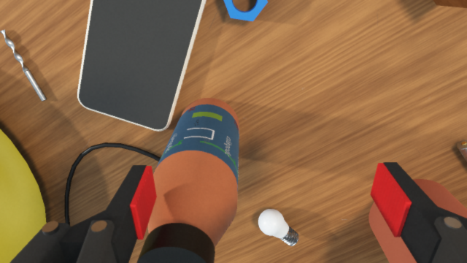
Are my fingertips within 27 centimetres of the drill bit? Answer: yes
From the tips of the fingers, how far forward along the approach axis is the phone in cm? Answer: 11.3
I want to know the distance between the gripper fingertips and the bottle. (Unit: cm) Answer: 3.2
Sideways adjustment for the bulb in cm? Positive means right. Answer: 2.4
Tell me which way, left or right, the TCP should go for the phone. Answer: left
